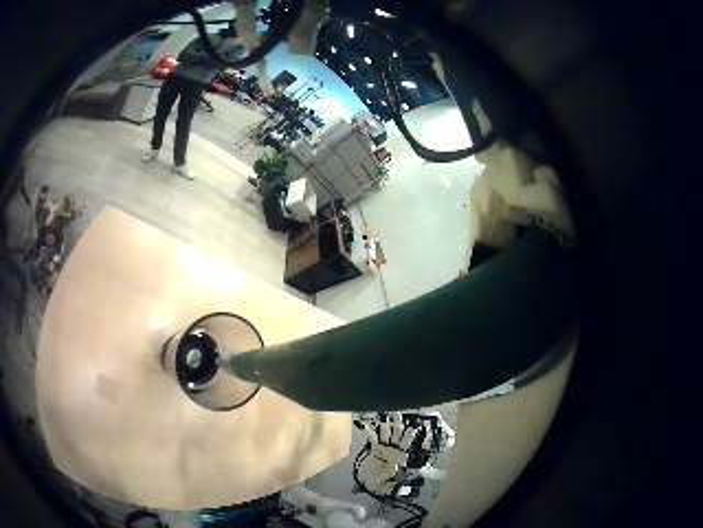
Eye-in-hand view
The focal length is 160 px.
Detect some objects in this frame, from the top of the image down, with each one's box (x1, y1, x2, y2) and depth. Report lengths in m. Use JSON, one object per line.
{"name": "gray cabinet", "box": [288, 123, 382, 207], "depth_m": 1.519}
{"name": "green potted plant", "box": [253, 150, 290, 196], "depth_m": 1.329}
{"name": "white box", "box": [286, 178, 316, 222], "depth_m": 1.532}
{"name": "clear glass cup", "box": [160, 312, 264, 411], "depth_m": 0.286}

